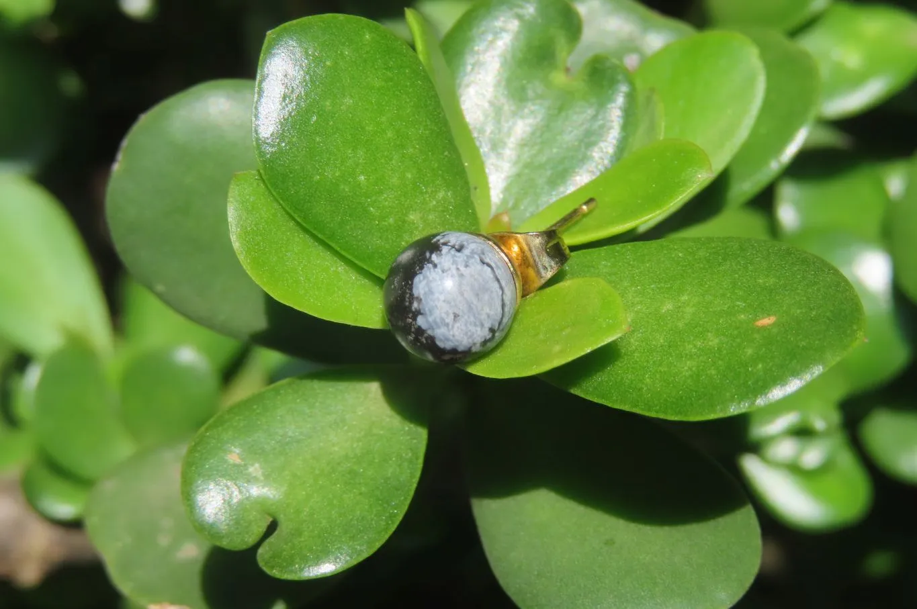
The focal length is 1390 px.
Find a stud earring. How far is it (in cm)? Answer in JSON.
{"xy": [469, 287], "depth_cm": 9.5}
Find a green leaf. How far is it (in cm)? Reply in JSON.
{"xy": [713, 325], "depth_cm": 9.7}
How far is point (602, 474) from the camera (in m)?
0.11
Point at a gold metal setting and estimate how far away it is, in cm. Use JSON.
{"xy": [538, 250], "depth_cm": 10.2}
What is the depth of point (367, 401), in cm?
11.0
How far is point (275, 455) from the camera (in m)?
0.10
